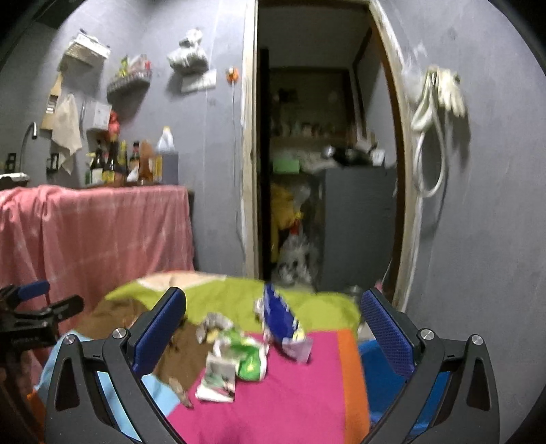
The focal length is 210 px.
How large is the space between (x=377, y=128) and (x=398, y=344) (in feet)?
5.738

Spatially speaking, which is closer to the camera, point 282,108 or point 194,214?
point 194,214

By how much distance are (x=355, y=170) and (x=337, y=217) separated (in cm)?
29.2

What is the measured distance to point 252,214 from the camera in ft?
2.747

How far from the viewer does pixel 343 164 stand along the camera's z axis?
1.316 meters

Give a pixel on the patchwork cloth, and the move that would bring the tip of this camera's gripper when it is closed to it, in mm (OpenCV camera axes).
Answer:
(290,393), offset (21, 148, 50)

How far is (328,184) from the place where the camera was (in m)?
1.111

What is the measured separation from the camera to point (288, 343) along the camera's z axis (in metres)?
0.231

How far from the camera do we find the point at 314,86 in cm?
182.9

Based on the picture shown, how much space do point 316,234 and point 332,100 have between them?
1.482m

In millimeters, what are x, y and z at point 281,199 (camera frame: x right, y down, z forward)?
(86, -229, 1746)

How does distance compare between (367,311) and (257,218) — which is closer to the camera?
(367,311)

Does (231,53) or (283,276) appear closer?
(231,53)

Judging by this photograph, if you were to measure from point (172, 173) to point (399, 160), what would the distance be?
3.195 feet

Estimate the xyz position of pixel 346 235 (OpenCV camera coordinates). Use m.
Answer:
(0.436, 0.045, 1.155)

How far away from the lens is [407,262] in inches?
31.42

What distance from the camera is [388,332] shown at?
7.3 cm

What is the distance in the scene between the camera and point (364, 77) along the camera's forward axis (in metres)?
1.399
